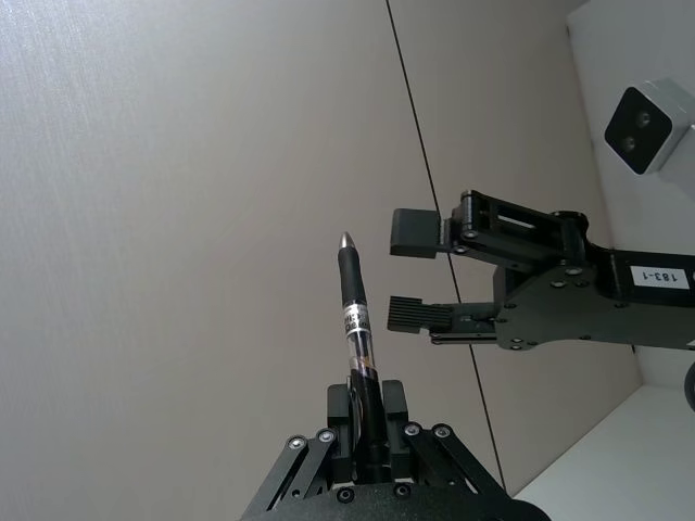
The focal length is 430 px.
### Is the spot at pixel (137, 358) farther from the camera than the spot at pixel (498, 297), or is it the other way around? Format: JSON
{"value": "spot at pixel (137, 358)"}

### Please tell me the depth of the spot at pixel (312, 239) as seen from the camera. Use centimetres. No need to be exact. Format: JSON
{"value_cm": 46}

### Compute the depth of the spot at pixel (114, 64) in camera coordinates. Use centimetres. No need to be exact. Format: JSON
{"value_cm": 37}

